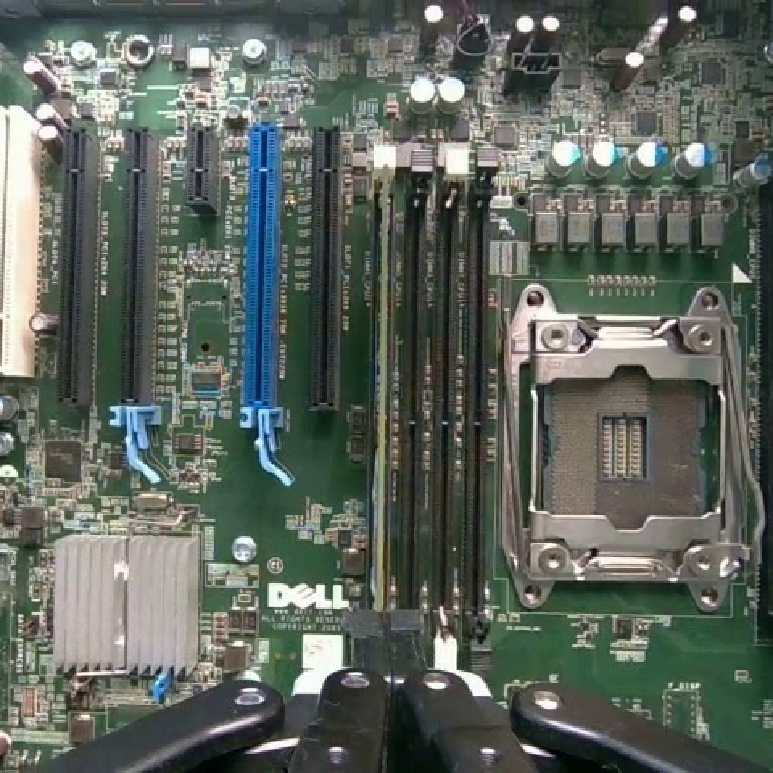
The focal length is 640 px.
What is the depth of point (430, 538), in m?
0.206
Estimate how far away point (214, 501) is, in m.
0.212
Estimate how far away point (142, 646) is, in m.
0.203
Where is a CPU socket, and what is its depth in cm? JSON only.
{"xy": [622, 479], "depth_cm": 20.4}
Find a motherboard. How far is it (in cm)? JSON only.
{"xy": [343, 314], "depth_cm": 21.2}
